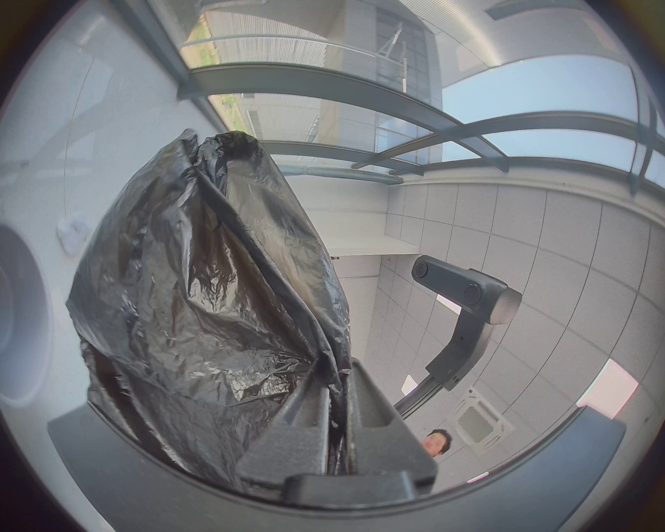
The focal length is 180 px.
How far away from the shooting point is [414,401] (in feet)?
0.727

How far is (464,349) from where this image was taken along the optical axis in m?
0.222

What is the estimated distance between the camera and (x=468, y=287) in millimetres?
149
